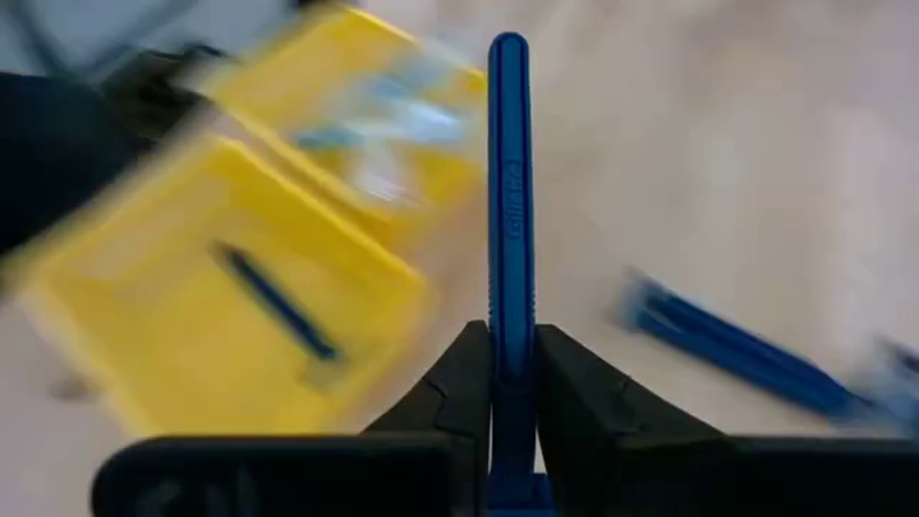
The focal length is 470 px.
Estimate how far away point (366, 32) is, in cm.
30.4
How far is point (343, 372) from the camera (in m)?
0.230
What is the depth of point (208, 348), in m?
0.239
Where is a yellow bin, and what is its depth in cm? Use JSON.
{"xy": [190, 346], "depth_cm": 24.0}
